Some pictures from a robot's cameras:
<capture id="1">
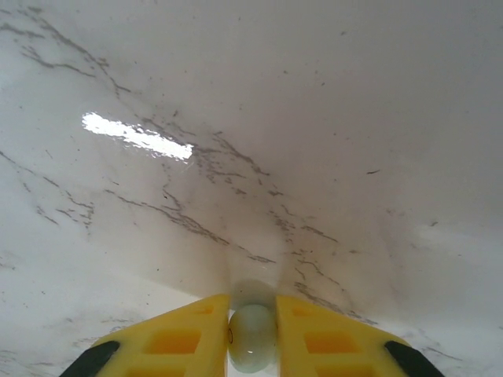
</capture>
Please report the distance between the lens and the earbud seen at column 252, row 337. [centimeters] 8.5cm
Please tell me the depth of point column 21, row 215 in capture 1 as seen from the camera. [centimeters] 8.6cm
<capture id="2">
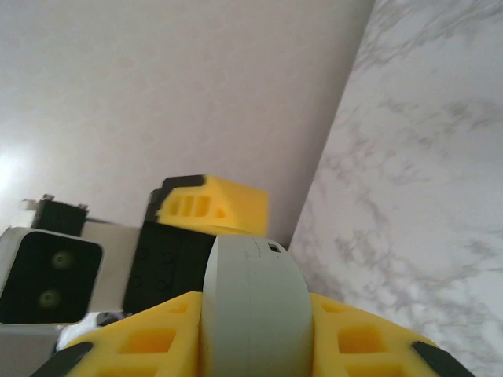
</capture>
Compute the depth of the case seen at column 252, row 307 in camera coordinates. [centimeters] 6.7cm
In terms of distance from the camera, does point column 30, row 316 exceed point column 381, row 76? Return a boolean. false
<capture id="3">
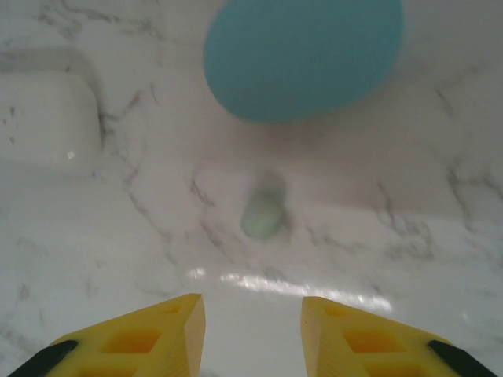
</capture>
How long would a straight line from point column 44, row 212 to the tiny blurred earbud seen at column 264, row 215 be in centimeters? 13.3cm
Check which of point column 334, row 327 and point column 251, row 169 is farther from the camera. point column 251, row 169
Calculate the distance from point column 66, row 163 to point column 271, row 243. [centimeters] 9.8cm
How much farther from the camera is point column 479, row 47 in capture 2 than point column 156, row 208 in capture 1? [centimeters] 31.5cm
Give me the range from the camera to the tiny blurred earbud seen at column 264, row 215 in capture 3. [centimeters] 12.0cm
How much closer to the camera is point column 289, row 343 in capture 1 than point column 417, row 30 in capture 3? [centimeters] 3.5cm
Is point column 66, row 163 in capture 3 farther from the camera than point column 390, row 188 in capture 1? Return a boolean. true
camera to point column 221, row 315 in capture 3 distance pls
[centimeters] 15.4cm
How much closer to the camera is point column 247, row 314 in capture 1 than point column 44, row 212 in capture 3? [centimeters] 8.5cm
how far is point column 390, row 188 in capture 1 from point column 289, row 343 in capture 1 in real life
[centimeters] 4.0cm
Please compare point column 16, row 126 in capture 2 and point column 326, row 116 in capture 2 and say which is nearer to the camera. point column 16, row 126 in capture 2
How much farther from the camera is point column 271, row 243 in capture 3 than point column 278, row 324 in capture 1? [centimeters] 5.3cm
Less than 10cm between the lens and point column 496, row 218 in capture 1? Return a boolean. true
